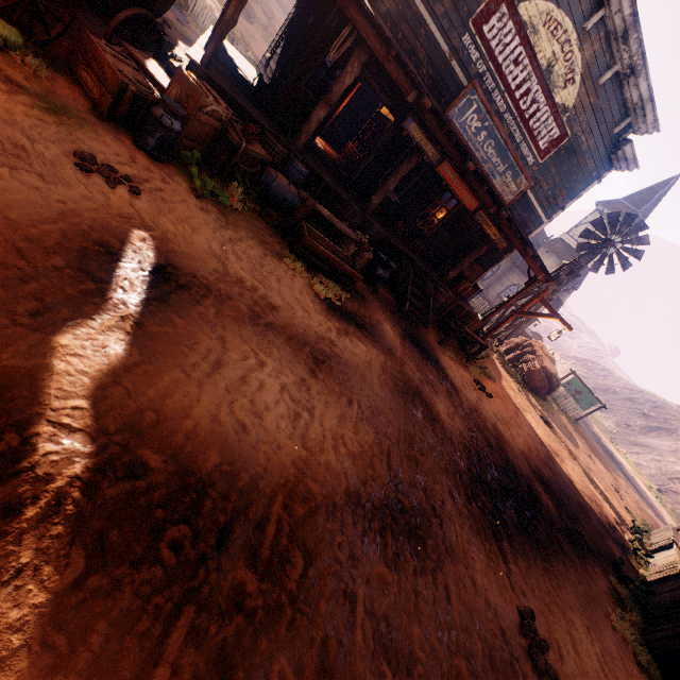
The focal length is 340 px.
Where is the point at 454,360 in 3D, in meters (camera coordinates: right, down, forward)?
(3.45, 0.63, 10.26)

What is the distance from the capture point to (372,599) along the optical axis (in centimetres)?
274

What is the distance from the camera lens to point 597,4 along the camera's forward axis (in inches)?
341

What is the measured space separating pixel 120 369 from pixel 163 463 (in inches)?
30.5

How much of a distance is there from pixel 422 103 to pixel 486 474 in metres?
7.61

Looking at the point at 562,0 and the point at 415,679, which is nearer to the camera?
the point at 415,679

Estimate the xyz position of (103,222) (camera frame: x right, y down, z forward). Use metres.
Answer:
(-2.32, -1.15, 3.34)

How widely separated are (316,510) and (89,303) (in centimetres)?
249

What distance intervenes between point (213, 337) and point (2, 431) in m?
1.76

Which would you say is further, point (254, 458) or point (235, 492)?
point (254, 458)

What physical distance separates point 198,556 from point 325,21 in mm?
10763

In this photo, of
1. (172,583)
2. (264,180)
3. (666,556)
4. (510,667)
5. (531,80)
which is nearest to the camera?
(172,583)

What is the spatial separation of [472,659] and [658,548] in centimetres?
1447

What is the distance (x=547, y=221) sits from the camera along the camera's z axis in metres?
13.0

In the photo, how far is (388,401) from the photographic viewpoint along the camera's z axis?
5301 millimetres

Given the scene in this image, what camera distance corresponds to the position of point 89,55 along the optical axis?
15.1 feet

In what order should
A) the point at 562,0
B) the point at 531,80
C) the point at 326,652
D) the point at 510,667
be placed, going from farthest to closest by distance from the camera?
the point at 531,80
the point at 562,0
the point at 510,667
the point at 326,652

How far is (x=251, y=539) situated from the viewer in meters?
2.36

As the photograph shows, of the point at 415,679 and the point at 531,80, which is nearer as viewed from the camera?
the point at 415,679

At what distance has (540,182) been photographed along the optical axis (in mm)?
11812

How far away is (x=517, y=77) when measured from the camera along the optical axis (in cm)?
941

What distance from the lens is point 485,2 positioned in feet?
26.8

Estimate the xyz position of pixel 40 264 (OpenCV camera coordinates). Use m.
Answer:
(-2.26, -0.57, 2.57)
